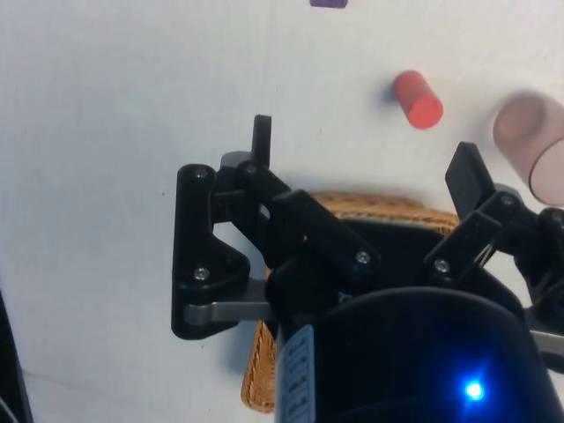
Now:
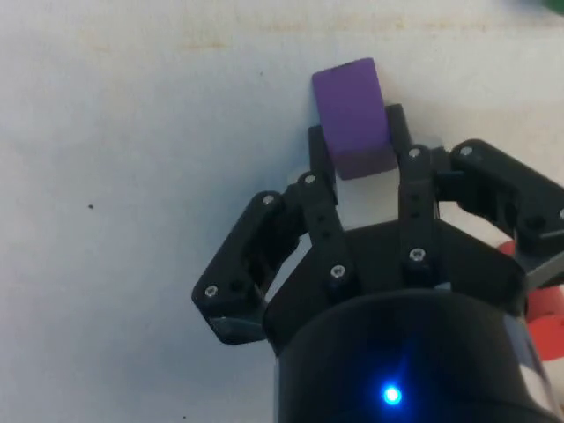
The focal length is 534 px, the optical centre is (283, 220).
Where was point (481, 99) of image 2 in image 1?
out of view
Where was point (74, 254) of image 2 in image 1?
[120, 38]
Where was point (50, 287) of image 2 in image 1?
[93, 63]
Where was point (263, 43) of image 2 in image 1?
out of view
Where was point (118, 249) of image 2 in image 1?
[154, 40]
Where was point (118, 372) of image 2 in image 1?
[122, 147]
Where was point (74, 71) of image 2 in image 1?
out of view
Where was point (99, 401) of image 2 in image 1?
[98, 173]
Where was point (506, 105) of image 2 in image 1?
out of view
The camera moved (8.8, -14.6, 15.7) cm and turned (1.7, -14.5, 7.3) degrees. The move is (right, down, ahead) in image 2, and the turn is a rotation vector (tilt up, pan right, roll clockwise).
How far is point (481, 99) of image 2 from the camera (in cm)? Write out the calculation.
In image 1: out of view, so can't triangulate
Depth by eye ≈ 24.5 cm
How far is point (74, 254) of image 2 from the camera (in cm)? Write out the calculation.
In image 1: (120, 38)
Lens distortion: small
Corrected for the turn = (120, 38) rotated by (-1.7, 14.5, -7.3) degrees = (241, 76)
Parallax in y = 76 - 254 = -178 px
Pixels from centre = 76 - 220 = -144 px
Depth = (focal length * move down - pixels from centre * move ahead) / parallax = (534 * (-14.6) - (-144) * 15.7) / (-178) = (-7796.4 - (-2260.8)) / (-178) = -5535.6 / (-178) = 31.1 cm
